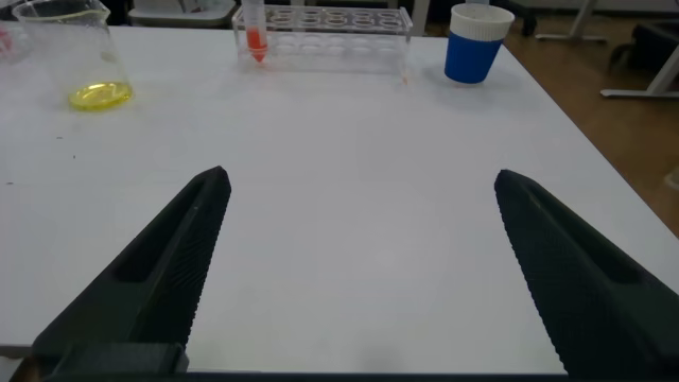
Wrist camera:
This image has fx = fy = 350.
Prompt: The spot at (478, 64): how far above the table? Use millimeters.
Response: ~35 millimetres

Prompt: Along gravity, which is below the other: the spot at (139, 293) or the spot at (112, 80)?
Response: the spot at (112, 80)

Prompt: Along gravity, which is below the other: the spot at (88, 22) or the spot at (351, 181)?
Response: the spot at (351, 181)

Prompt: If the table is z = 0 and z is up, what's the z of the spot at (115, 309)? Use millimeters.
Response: ~145 millimetres

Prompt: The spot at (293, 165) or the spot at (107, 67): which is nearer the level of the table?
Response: the spot at (293, 165)

